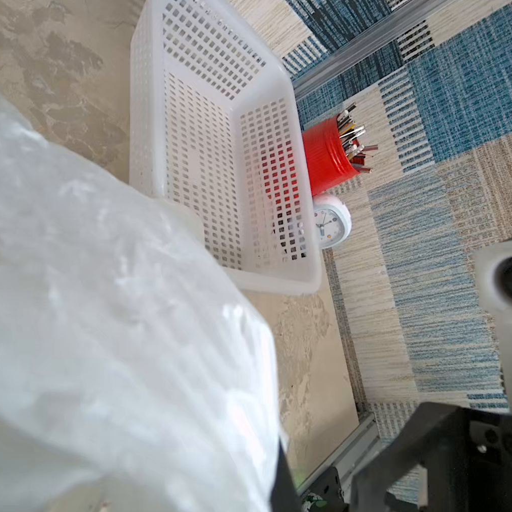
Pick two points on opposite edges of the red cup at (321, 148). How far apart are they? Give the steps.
Physical size: about 9.6 cm
Edges: (312, 127), (336, 185)
Size in pixels = sqrt((336 - 312)^2 + (185 - 127)^2) = 63 px
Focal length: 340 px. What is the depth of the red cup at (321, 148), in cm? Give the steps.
Depth = focal length * physical size / size in pixels = 340 * 9.6 / 63 = 51.8 cm
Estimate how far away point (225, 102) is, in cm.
55.8
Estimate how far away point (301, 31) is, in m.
0.713
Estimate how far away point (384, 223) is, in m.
0.727
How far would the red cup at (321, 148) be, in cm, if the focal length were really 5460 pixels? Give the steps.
Depth = focal length * physical size / size in pixels = 5460 * 9.6 / 63 = 832.0 cm
